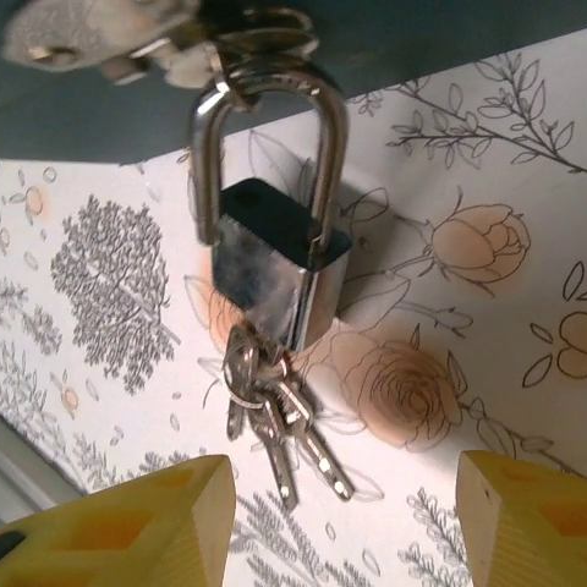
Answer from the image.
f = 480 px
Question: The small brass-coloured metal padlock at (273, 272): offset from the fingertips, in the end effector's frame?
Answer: Left 0.014 m; up 0.035 m; forward 0.020 m.

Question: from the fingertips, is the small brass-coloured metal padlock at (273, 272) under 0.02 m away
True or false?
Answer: False.

